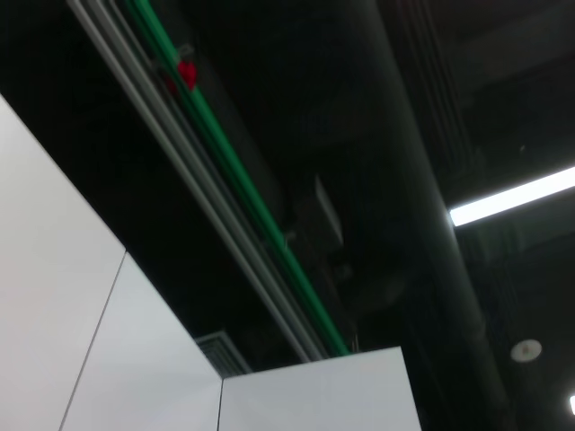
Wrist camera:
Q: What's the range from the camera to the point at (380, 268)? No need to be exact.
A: roughly 11 feet
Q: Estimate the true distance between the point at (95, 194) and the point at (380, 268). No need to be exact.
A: roughly 6 feet
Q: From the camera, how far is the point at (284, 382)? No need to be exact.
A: roughly 4 feet
